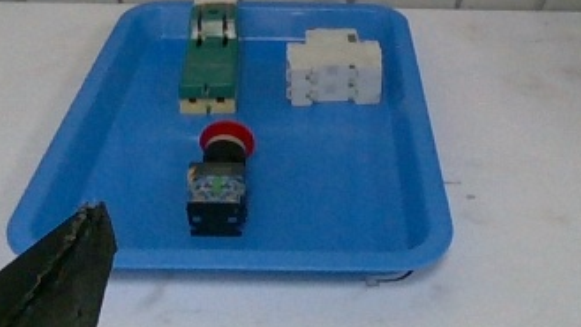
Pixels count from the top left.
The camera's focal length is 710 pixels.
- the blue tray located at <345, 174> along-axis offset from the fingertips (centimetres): 32.3
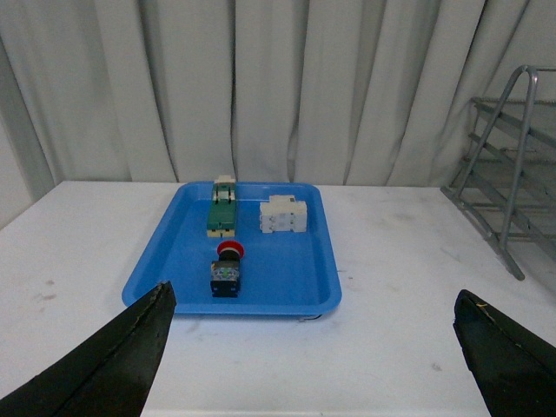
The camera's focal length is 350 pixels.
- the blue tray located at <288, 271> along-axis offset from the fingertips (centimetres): 31.2
